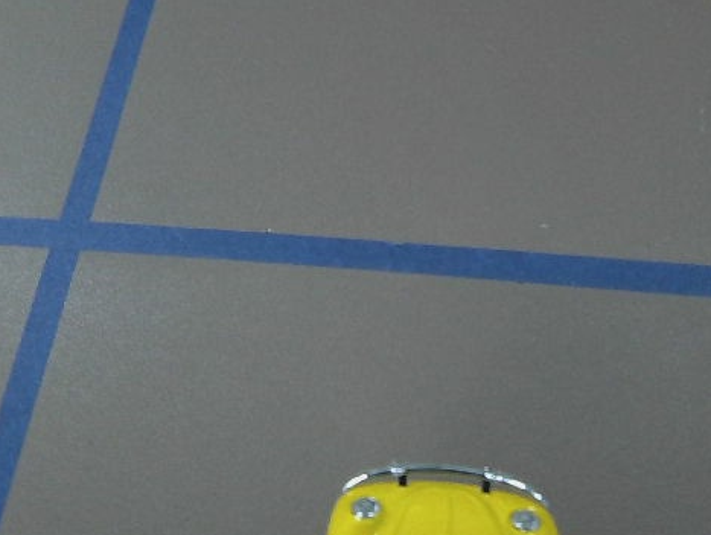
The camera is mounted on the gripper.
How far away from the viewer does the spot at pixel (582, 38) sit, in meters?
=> Approx. 0.235 meters.
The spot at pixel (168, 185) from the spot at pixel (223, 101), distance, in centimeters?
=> Approx. 3.5 centimeters.
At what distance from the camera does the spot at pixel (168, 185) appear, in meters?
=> Approx. 0.227 meters.
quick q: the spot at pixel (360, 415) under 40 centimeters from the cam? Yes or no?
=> Yes.
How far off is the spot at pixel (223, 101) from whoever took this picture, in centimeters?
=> Approx. 23.8 centimeters.
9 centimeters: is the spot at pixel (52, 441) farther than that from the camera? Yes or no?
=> Yes.
